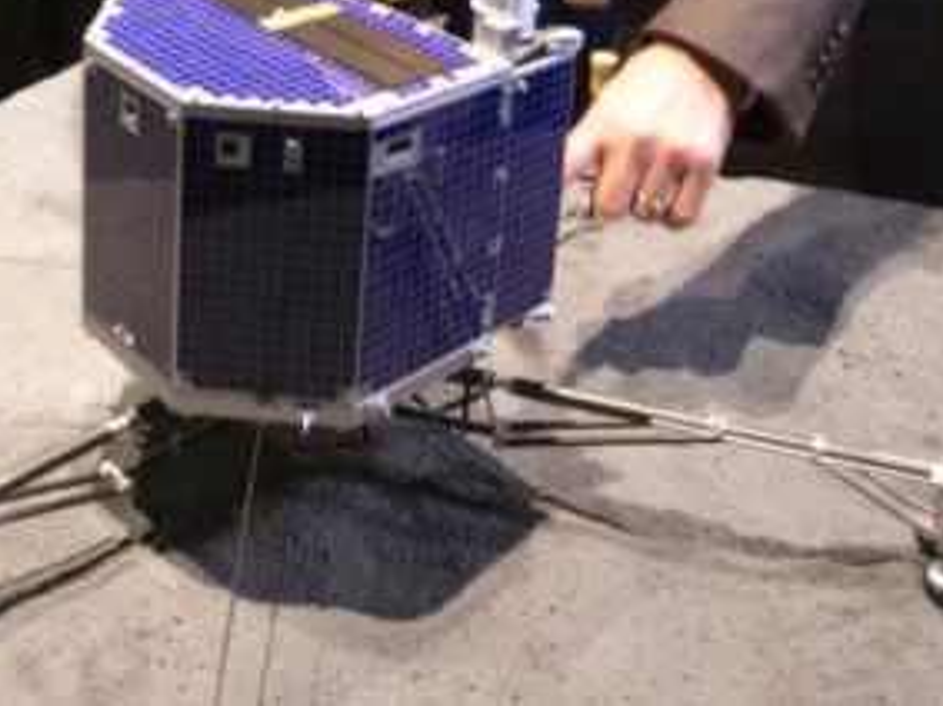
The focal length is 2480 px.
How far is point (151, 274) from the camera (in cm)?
166.8
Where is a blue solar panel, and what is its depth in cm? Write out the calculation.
Position in the image: (308, 194)
Endpoints: (88, 161), (558, 228)
Span in the image = √((558 − 88)² + (228 − 161)²) = 475 px
Actual span ≈ 31.5 cm
Depth = focal length × actual span ÷ span in the image = 2480 × 31.5 ÷ 475 = 164.5 cm
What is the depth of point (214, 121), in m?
1.59
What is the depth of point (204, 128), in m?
1.60
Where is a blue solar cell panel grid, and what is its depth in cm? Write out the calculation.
Position in the image: (254, 48)
Endpoints: (108, 28), (468, 64)
Span in the image = √((468 − 108)² + (64 − 28)²) = 362 px
Actual span ≈ 24.2 cm
Depth = focal length × actual span ÷ span in the image = 2480 × 24.2 ÷ 362 = 165.8 cm
